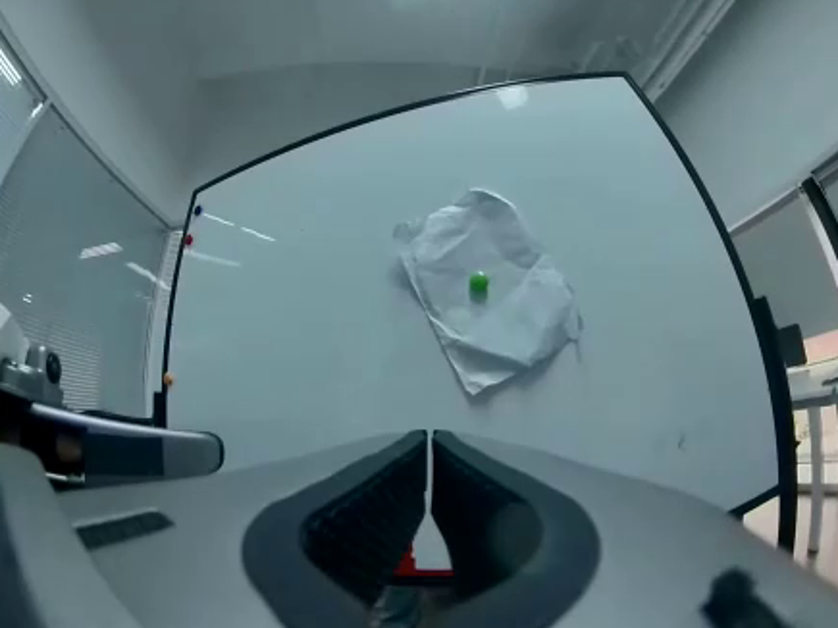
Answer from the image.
The physical width of the paper at 507,330 comes out to 0.21 m.
In camera coordinates, the paper at 507,330 has a depth of 0.41 m.
